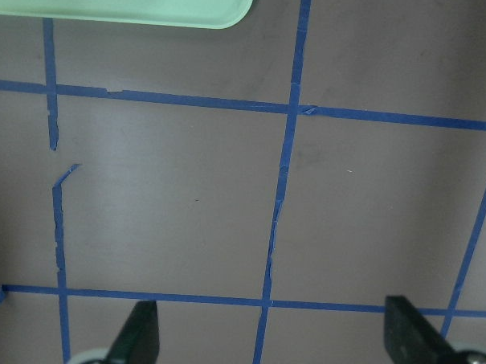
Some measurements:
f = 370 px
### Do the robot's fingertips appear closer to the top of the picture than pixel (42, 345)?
Yes

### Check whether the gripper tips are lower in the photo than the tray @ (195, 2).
Yes

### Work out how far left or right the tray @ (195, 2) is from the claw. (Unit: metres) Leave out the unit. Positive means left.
0.056

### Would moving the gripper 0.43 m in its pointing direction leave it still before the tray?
No

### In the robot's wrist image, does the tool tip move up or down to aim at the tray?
up

